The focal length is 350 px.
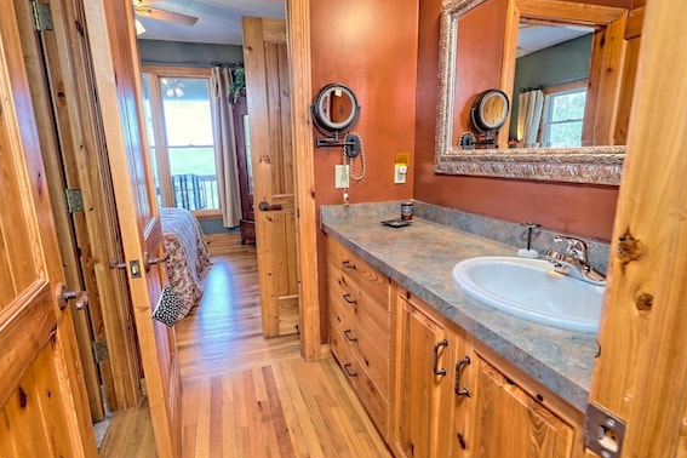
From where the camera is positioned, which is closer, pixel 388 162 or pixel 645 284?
pixel 645 284

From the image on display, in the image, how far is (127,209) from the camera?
110 centimetres

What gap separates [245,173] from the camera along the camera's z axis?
4759 millimetres

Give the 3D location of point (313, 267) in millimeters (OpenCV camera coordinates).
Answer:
(-189, 233, 2154)

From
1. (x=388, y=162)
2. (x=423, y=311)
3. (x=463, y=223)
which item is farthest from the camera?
(x=388, y=162)

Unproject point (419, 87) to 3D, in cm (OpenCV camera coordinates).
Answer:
(45, -84, 213)

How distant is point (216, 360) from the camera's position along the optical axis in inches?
89.2

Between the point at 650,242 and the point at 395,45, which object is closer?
the point at 650,242

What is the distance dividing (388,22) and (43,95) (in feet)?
5.73

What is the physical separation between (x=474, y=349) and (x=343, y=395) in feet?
3.97

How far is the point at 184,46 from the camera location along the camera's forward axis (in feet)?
14.9

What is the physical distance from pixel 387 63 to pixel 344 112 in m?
0.40

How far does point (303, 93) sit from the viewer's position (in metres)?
1.93

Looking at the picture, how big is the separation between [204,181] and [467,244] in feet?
15.0

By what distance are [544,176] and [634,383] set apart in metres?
1.11

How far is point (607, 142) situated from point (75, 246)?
7.18 feet

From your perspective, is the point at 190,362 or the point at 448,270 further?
the point at 190,362

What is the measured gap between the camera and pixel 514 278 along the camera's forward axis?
4.29 ft

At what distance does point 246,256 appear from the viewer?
14.7 ft

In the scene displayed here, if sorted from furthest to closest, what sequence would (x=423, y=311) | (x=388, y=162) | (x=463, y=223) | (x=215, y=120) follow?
1. (x=215, y=120)
2. (x=388, y=162)
3. (x=463, y=223)
4. (x=423, y=311)

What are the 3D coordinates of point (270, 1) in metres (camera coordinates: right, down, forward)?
(-0.67, -2.08, 3.22)

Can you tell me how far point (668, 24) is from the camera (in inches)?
14.0

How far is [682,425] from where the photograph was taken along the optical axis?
1.23 feet
